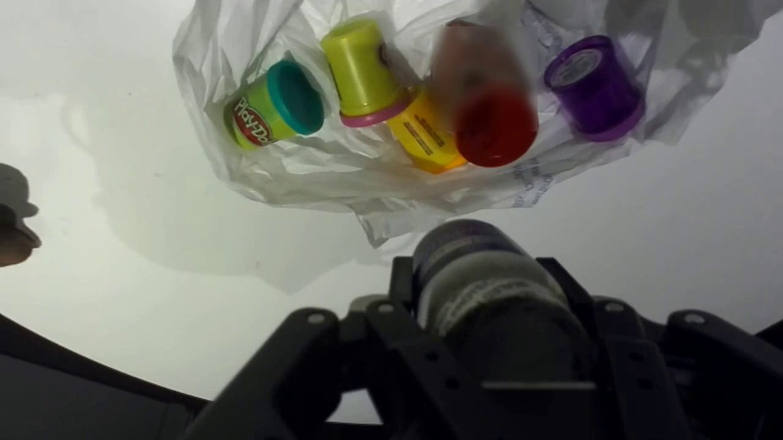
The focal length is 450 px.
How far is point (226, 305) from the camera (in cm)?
50.7
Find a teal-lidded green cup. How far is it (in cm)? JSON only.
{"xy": [270, 107], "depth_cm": 28.6}
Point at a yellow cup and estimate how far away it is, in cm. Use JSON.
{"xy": [424, 132], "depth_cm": 30.6}
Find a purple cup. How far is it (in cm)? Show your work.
Pixel: (596, 89)
Opposite edges: (568, 46), (617, 126)
Size in pixels = sqrt((617 - 568)^2 + (126 - 46)^2) = 94 px
Physical size ≈ 6.3 cm
Depth = focal length * physical size / size in pixels = 450 * 6.3 / 94 = 30.2 cm
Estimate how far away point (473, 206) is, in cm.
30.2
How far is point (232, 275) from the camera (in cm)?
47.2
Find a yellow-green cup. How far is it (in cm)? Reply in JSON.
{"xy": [362, 73], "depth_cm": 27.4}
